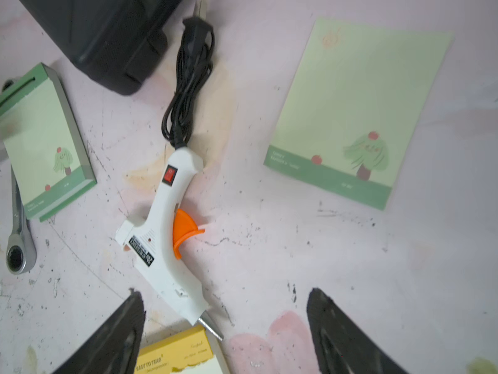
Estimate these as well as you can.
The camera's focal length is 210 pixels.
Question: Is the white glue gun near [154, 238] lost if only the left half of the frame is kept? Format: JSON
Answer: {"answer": "no"}

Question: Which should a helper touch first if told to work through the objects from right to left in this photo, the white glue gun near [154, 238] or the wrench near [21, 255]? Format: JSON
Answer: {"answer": "the white glue gun"}

